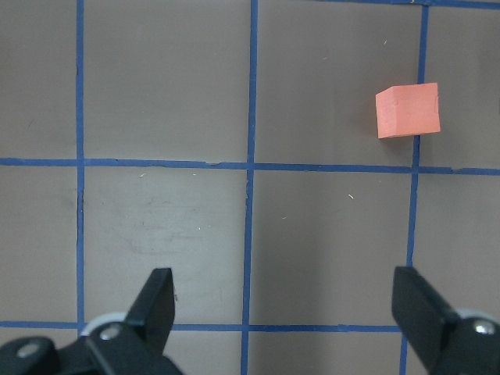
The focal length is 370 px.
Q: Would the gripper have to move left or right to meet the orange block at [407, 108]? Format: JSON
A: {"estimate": "right"}
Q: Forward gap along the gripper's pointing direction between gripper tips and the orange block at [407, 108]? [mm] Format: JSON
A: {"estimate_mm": 327}
